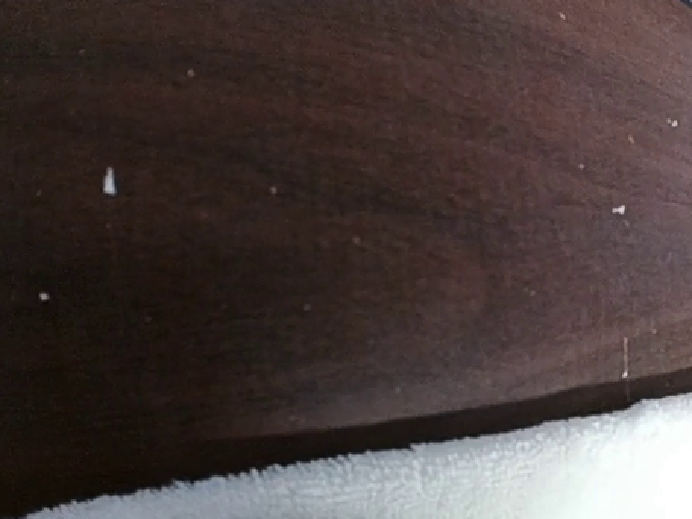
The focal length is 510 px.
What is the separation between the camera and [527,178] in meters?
0.112

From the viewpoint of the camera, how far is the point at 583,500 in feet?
0.357

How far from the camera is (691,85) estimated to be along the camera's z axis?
14.7cm

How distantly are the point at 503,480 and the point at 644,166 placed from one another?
0.098 meters

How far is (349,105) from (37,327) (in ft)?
0.227

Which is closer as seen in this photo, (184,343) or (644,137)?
(184,343)

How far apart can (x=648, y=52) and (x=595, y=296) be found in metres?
0.088

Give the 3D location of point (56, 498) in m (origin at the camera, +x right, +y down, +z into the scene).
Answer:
(-0.050, 0.039, 0.071)

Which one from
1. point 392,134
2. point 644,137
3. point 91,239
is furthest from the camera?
point 644,137

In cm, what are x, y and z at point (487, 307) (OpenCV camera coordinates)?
(3.0, 1.0, 10.5)

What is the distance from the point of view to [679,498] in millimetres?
126

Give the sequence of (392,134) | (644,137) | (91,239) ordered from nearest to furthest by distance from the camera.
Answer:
(91,239), (392,134), (644,137)

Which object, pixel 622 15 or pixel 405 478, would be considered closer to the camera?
pixel 405 478

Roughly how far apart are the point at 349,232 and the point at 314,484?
0.047 m

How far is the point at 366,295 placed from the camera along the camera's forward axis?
0.095m

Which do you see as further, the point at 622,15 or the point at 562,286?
the point at 622,15

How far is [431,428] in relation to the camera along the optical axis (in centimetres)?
9.8

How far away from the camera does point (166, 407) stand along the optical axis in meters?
0.080

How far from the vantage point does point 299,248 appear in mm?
91

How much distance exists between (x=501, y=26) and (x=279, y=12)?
0.055 m

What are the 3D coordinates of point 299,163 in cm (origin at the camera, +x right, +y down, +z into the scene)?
(-0.8, -1.8, 9.2)

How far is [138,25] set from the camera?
0.082 metres

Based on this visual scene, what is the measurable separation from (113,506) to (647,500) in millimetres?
139
